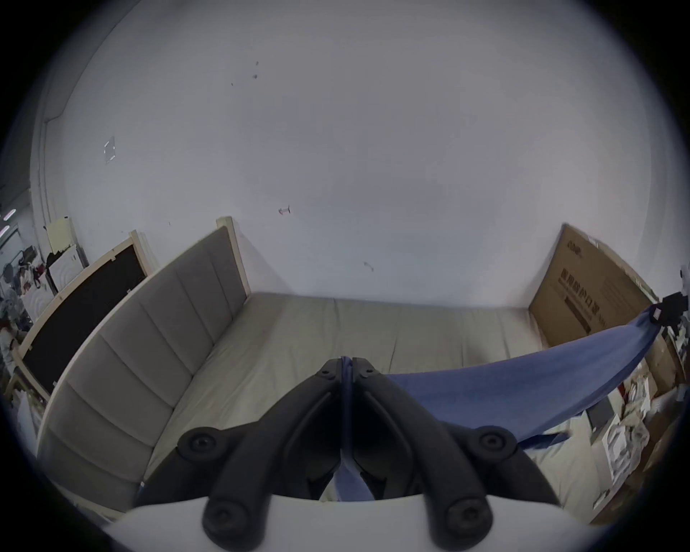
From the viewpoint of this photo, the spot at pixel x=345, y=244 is 0.788 meters away.
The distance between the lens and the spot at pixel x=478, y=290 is 0.820 meters.
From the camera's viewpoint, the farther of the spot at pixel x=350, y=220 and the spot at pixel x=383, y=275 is the spot at pixel x=383, y=275.
